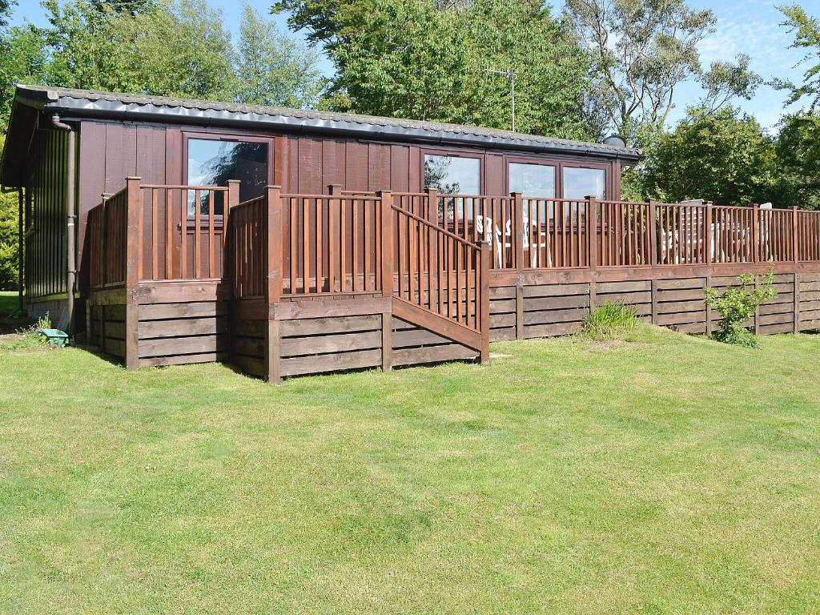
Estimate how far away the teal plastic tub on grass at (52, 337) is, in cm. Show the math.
Opposite edges: (40, 335), (68, 335)
Physical size ≈ 33.8 cm
Size in pixels = 68 - 40 = 28 px
Focal length ≈ 700 px
Depth = focal length * physical size / size in pixels = 700 * 33.8 / 28 = 845.0 cm
